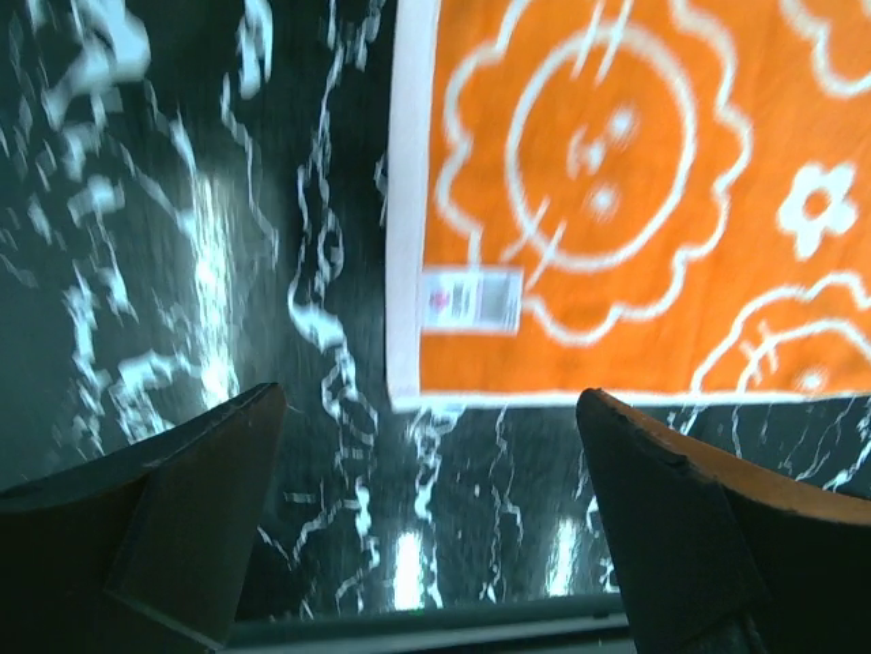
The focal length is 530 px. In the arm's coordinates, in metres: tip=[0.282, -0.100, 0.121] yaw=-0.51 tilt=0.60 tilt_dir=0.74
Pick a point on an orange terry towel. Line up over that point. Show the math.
Orange terry towel: at (630, 191)
Where the gripper would land: (384, 305)
Gap right in the picture ≈ 0.118 m
Gap up in the picture ≈ 0.053 m
Picture right, in the arm's axes = (cos(yaw), sin(yaw)) = (cos(-0.51), sin(-0.51)) = (0.873, -0.488)
Picture up, in the arm's axes = (-sin(yaw), cos(yaw)) = (0.488, 0.873)
Move = gap right × picture right + gap up × picture up = 0.118 × (0.873, -0.488) + 0.053 × (0.488, 0.873) = (0.129, -0.011) m
New position = tip + move = (0.282, -0.100) + (0.129, -0.011) = (0.411, -0.111) m
Distance to move = √(0.129² + (-0.011)²) = 0.129 m
Lined up to begin with (within 0.02 m)? 0.129 ≥ 0.02, so no
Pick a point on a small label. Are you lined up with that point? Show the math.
Small label: at (464, 299)
Where the gripper would land: (384, 305)
Gap right in the picture ≈ 0.038 m
Gap up in the picture ≈ 0.002 m
Picture right, in the arm's axes = (cos(yaw), sin(yaw)) = (cos(-0.51), sin(-0.51)) = (0.873, -0.488)
Picture up, in the arm's axes = (-sin(yaw), cos(yaw)) = (0.488, 0.873)
Move = gap right × picture right + gap up × picture up = 0.038 × (0.873, -0.488) + 0.002 × (0.488, 0.873) = (0.034, -0.017) m
New position = tip + move = (0.282, -0.100) + (0.034, -0.017) = (0.316, -0.117) m
Distance to move = √(0.034² + (-0.017)²) = 0.038 m
Lined up (within 0.02 m)? 0.038 ≥ 0.02, so no
